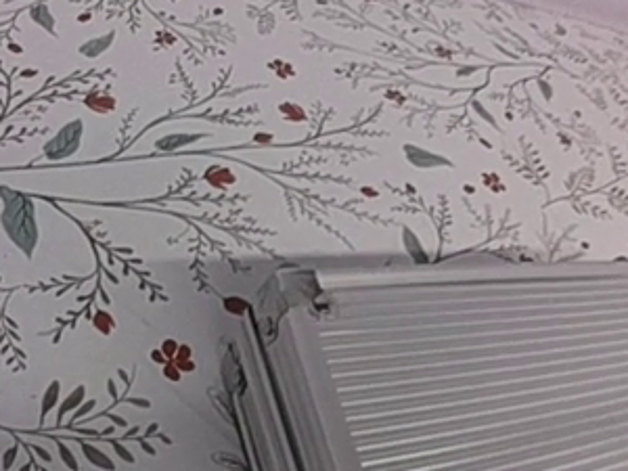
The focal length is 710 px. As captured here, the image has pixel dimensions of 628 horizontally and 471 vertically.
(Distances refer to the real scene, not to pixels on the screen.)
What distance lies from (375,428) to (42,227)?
0.167 meters

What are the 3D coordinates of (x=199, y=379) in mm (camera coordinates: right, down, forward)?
(-44, 55, 267)

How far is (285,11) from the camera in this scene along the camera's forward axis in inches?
18.39

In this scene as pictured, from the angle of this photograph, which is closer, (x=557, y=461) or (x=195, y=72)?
(x=557, y=461)

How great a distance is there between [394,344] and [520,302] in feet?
0.213

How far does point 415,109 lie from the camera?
0.442 m

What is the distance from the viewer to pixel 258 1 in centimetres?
46.4

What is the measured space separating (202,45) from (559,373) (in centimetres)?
27.6

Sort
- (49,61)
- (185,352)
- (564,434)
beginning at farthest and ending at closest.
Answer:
(49,61), (185,352), (564,434)

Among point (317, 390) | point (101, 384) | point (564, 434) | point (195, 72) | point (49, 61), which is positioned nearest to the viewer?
point (317, 390)

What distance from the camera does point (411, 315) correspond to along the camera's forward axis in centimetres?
24.0

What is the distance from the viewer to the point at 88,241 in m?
0.290

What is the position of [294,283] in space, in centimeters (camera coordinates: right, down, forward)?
(-0.6, 1.5, 22.9)

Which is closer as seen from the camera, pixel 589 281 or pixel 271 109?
pixel 589 281

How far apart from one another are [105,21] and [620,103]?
0.426m

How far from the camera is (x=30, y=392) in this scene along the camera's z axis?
0.781ft

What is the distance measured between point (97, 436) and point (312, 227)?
14.9 cm

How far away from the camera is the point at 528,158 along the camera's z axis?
1.495ft

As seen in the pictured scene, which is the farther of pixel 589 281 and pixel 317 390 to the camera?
pixel 589 281

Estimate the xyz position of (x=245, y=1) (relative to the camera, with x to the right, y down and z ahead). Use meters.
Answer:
(-0.044, -0.157, 0.459)

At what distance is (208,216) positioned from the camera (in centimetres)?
32.2

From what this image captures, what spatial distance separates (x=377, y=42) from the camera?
0.481 m

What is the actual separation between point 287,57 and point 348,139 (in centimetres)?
7.3
